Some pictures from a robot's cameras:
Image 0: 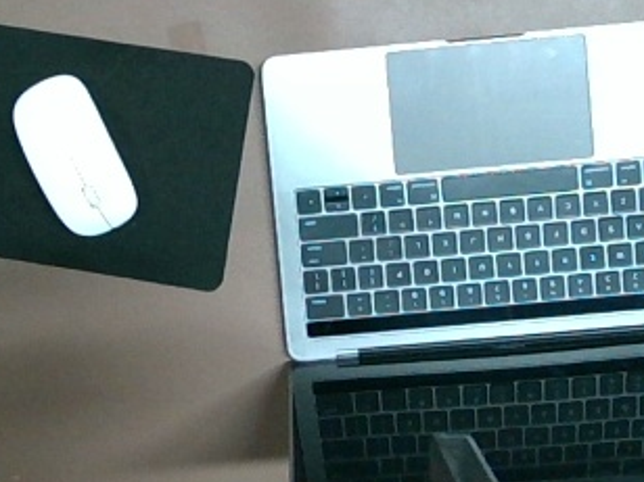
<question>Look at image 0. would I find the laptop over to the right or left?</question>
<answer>Right.</answer>
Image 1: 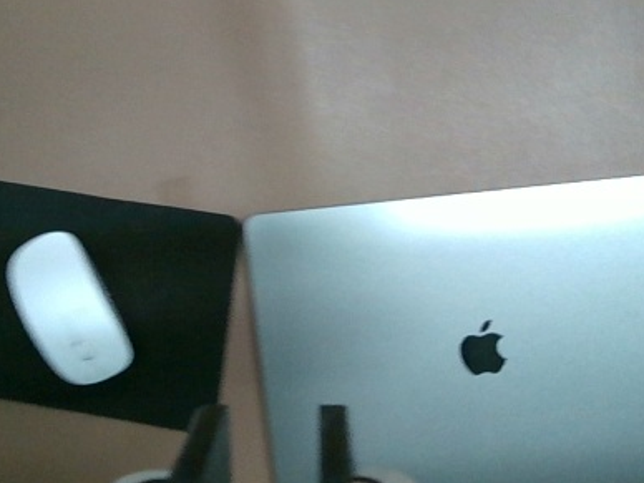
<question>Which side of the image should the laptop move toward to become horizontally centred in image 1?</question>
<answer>Left.</answer>
